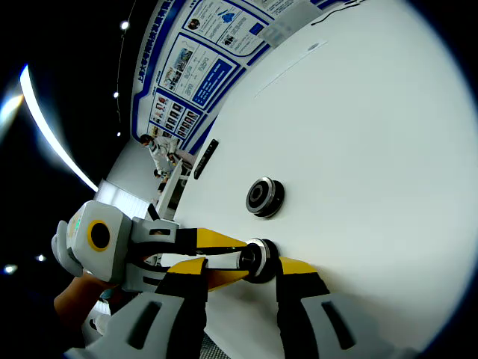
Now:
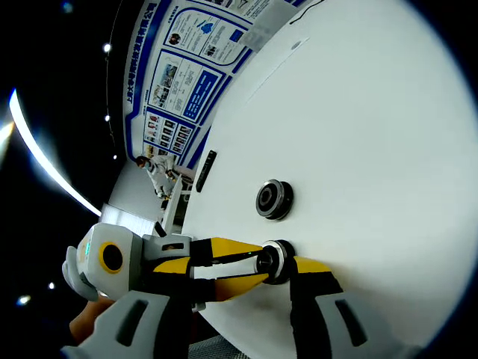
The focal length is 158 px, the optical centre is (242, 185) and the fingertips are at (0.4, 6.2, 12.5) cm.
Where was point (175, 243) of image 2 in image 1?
[162, 228]
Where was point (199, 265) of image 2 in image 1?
[183, 253]
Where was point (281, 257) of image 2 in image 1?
[263, 256]
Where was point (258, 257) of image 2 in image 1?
[242, 253]
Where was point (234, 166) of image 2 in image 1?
[233, 158]
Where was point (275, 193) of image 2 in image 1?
[266, 191]
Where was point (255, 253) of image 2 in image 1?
[239, 248]
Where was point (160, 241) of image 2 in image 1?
[148, 225]
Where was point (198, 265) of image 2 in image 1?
[182, 253]
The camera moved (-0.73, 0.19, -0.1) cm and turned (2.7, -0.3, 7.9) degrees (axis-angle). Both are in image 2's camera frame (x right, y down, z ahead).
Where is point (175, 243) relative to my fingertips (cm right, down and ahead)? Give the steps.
Match in image 1: (162, 228)
Lens distortion: too large to triangulate
Estimated depth ≈ 14.2 cm
Right of the camera ≈ -6.8 cm
Down from the camera ≈ 5.9 cm
From the fingertips = (right, down, depth) − fingertips = (-6.8, 5.9, 14.2) − (0.4, 6.2, 12.5) = (-7.2, -0.3, 1.7) cm
Between the fingers? no
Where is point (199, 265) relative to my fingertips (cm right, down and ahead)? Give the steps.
Match in image 1: (183, 253)
Lens distortion: too large to triangulate
Estimated depth ≈ 13.6 cm
Right of the camera ≈ -4.2 cm
Down from the camera ≈ 7.8 cm
From the fingertips = (right, down, depth) − fingertips = (-4.2, 7.8, 13.6) − (0.4, 6.2, 12.5) = (-4.6, 1.6, 1.1) cm
Between the fingers? maybe
